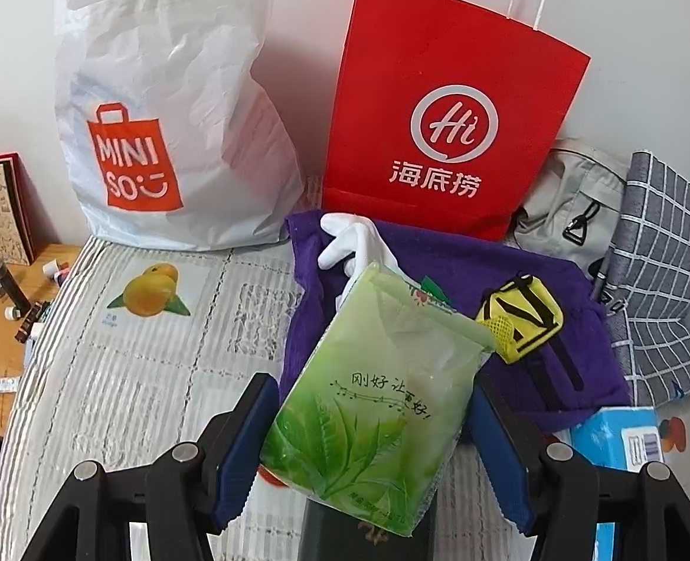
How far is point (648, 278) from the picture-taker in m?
0.348

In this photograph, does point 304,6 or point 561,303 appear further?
point 561,303

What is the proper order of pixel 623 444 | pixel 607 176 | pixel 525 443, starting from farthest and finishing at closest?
1. pixel 607 176
2. pixel 623 444
3. pixel 525 443

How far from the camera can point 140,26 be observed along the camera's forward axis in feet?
0.538

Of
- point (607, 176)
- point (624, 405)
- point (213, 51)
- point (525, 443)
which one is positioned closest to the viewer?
point (525, 443)

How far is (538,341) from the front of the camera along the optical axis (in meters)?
0.335

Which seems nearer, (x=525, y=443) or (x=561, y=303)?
(x=525, y=443)

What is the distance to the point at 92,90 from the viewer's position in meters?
0.194

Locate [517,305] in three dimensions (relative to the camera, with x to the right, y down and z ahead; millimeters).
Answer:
(184, 26, 355)

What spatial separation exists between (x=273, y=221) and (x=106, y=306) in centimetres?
19.2

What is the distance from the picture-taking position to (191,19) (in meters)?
0.174

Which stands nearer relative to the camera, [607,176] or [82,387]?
[82,387]

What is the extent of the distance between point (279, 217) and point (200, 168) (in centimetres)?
11.9

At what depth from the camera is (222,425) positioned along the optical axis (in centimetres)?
8.7

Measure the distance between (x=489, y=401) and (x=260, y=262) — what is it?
0.305 m

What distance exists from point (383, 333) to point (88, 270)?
36.2cm

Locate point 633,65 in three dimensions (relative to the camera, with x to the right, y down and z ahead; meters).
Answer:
(0.398, -0.309, 0.320)

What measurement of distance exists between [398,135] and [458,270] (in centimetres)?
16.6

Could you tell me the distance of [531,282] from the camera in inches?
14.38

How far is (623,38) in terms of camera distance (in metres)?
0.294

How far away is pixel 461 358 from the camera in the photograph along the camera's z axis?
0.352 ft

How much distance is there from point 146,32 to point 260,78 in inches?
8.86

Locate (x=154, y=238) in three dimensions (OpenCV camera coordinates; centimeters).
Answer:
(-19.4, -4.3, 33.2)
